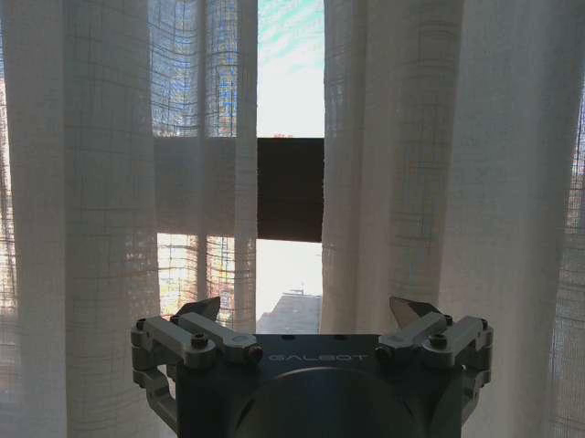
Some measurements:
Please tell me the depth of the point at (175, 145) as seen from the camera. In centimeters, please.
I'd estimate 39.0 cm.
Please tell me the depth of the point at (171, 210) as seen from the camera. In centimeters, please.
I'd estimate 39.4 cm.
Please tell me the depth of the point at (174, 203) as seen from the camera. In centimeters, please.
I'd estimate 39.3 cm.
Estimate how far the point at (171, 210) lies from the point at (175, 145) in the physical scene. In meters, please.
0.071 m or so.
